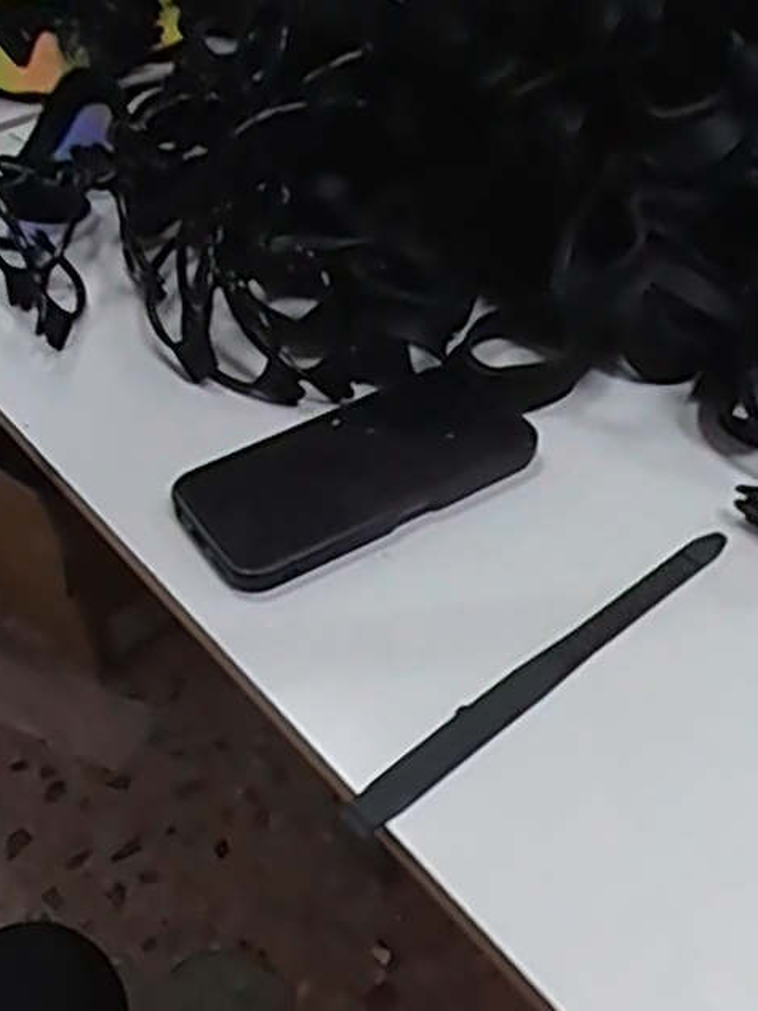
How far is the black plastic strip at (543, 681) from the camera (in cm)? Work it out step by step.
Edge pixels: (350, 825), (715, 532)
Physical size ≈ 18.7 cm
Size in the image = √((715 − 350)² + (825 − 532)²) = 468 px
Focal length ≈ 1080 px
Distance from the camera = focal length × physical size / size in the image = 1080 × 18.7 / 468 = 43.2 cm
